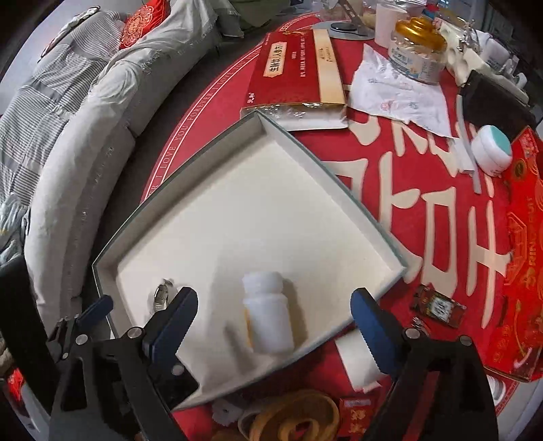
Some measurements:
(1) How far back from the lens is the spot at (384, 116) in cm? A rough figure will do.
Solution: 20 centimeters
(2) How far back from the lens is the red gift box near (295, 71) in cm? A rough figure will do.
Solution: 23 centimeters
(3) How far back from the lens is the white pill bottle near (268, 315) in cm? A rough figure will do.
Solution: 14 centimeters
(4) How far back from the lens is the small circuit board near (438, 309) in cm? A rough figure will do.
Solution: 14 centimeters
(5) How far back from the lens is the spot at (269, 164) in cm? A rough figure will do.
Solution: 21 centimeters
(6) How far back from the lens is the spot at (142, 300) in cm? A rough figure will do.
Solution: 20 centimeters
